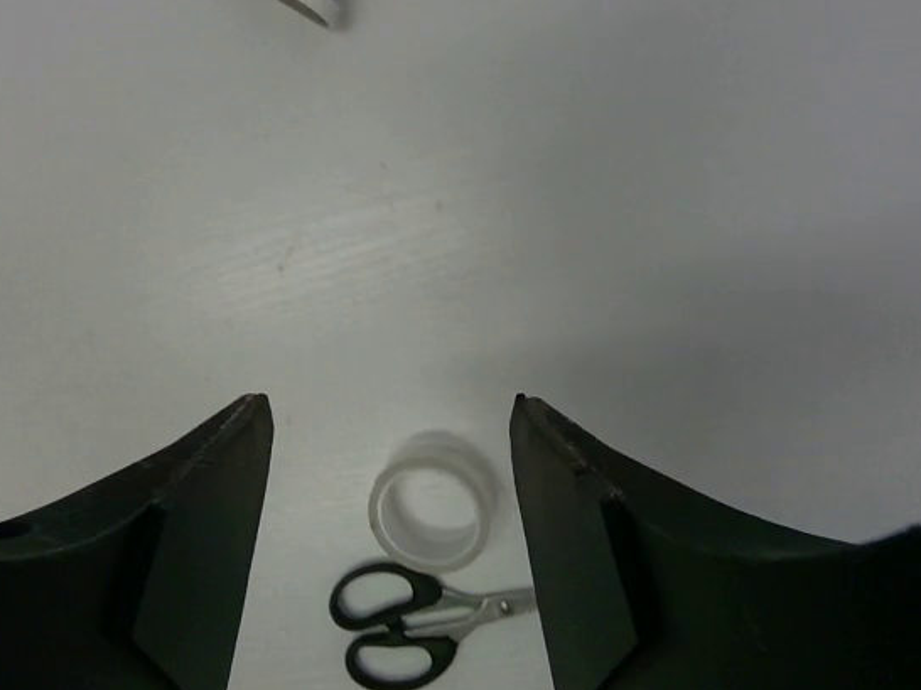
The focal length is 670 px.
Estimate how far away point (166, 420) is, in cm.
31.2
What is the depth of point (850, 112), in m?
0.243
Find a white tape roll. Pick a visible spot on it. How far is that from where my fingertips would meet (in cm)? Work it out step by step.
Where the fingertips would meet: at (387, 411), depth ≈ 14.9 cm
White tape roll: at (424, 547), depth ≈ 29.0 cm
Ahead = object depth - fingertip depth = 29.0 - 14.9 = 14.1 cm
Right of the fingertips ≈ 1.6 cm
Down from the fingertips ≈ 8.0 cm
Distance = sqrt(ahead^2 + right^2 + down^2) = sqrt(14.1^2 + 1.6^2 + 8.0^2) = 16.3 cm
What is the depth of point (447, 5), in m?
0.271
